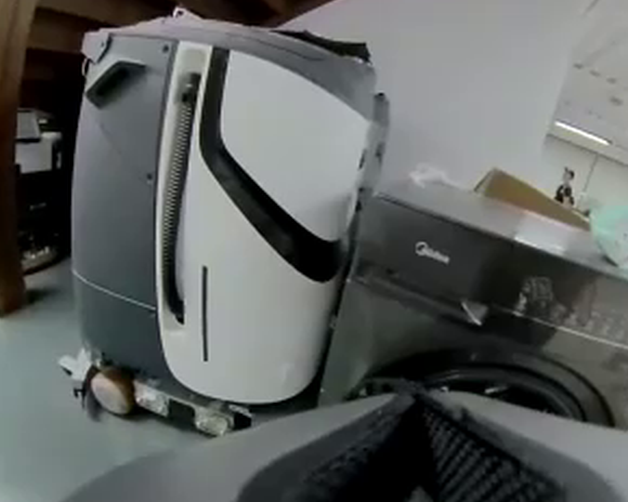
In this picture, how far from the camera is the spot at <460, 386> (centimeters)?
Close to 43.1 cm.
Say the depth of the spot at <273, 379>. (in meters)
About 0.780 m.
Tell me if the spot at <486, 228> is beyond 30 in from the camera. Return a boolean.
False
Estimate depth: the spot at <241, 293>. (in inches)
It's 27.2 in away.
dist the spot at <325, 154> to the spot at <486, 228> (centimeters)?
They're about 36.2 cm apart.
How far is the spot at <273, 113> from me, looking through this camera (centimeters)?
That's 57.9 cm.
